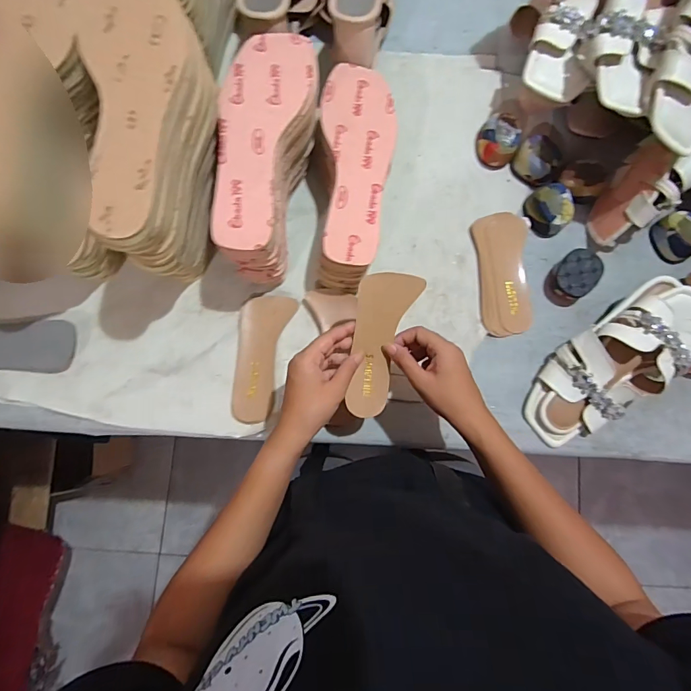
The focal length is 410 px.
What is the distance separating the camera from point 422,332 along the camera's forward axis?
1.368 ft

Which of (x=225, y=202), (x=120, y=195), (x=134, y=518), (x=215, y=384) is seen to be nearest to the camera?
(x=120, y=195)

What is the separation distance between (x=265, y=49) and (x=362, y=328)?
0.991 ft

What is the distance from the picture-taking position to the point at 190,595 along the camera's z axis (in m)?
0.33

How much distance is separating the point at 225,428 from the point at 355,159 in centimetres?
34.8

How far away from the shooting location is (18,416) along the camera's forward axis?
511 mm

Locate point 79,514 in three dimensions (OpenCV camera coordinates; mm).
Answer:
(-769, 488, 1247)

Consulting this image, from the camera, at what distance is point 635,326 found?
467mm

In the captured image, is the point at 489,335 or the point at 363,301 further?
the point at 489,335

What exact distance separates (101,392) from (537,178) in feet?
2.01

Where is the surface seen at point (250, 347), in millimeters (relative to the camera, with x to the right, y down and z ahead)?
(-115, 1, 512)

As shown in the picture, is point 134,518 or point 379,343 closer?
point 379,343

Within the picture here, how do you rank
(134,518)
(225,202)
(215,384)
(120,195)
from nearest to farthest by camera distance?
(120,195) < (225,202) < (215,384) < (134,518)

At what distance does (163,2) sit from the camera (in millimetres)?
352

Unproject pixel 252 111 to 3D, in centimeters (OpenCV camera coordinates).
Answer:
(-9.1, -23.2, 40.6)

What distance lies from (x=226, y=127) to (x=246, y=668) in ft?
1.38

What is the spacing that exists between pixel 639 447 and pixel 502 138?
0.43 m

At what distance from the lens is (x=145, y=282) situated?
0.52 m

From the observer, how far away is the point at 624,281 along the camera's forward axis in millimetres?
541

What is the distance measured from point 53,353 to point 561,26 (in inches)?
27.78

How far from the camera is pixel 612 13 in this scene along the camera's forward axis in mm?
403

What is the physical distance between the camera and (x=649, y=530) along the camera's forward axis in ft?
3.95
